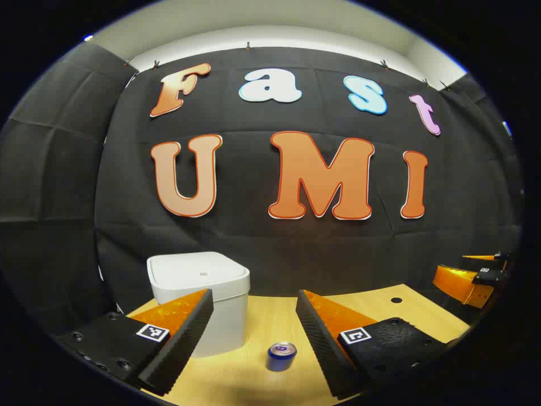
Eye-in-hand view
> How much distance separates the camera from the spot at pixel x=218, y=175?
about 0.629 metres
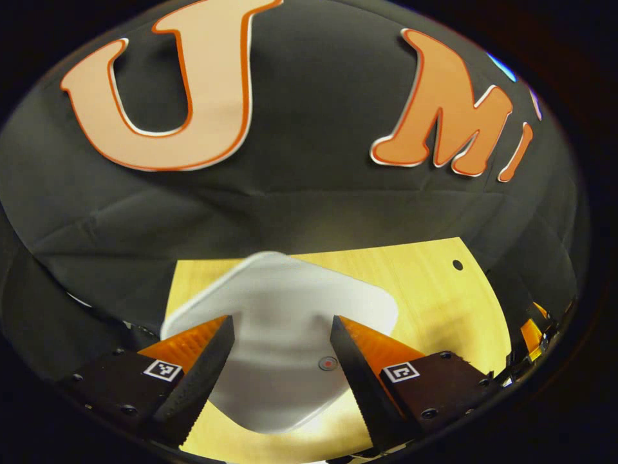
> How much distance separates the camera from the spot at pixel x=292, y=153?
about 0.294 metres
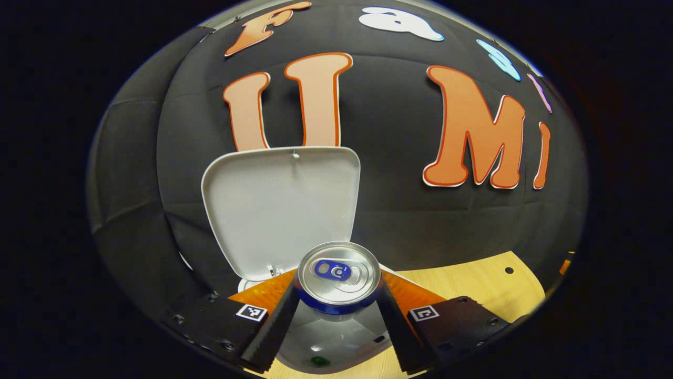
> How much distance separates the camera from the spot at pixel x=274, y=113?
about 0.332 metres
